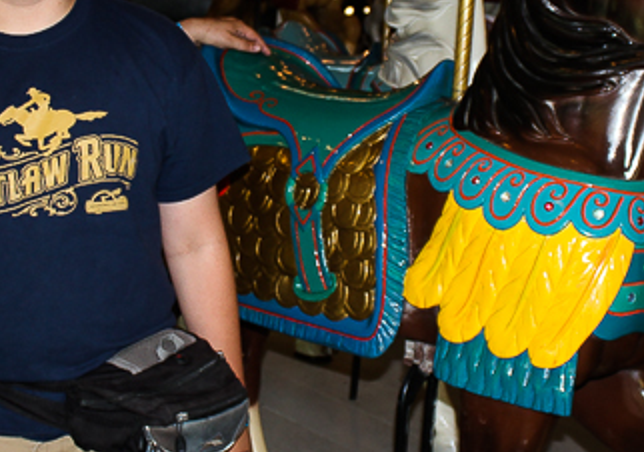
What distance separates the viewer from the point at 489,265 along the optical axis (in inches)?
71.7

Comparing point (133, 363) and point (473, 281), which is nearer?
point (133, 363)

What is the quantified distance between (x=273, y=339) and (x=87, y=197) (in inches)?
127

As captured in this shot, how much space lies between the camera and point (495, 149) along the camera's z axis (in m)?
1.86

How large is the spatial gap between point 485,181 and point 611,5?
0.36 meters

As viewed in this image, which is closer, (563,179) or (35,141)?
(35,141)

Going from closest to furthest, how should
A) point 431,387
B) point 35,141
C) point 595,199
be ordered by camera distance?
point 35,141
point 595,199
point 431,387

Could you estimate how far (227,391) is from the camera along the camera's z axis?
1.39m

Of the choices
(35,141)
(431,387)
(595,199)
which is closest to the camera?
(35,141)

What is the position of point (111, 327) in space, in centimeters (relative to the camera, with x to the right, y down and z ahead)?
(-27, 13, 142)

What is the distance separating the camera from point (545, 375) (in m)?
1.79

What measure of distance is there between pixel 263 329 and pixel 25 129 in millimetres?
1390

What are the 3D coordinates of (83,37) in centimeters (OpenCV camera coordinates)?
(-31, -24, 138)

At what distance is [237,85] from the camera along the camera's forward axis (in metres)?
2.46

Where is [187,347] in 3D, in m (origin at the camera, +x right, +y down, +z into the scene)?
(-0.18, 0.16, 1.44)

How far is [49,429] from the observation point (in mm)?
1447

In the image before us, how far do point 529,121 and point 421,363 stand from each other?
21.8 inches

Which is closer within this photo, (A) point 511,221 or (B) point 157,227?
(B) point 157,227

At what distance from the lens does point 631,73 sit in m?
1.73

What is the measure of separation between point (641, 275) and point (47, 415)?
0.96 metres

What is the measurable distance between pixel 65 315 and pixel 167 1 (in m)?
4.91

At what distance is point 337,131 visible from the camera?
218cm

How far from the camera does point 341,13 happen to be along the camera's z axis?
702 centimetres
